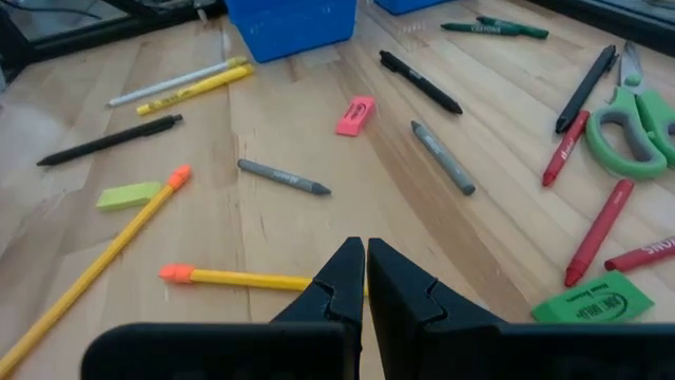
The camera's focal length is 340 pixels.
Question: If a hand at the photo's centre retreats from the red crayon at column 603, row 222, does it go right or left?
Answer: Left.

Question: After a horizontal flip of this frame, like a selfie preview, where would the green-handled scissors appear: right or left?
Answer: Left.

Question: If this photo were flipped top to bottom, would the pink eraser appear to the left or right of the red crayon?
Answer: Left.

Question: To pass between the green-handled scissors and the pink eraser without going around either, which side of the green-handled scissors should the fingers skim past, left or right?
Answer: Left.

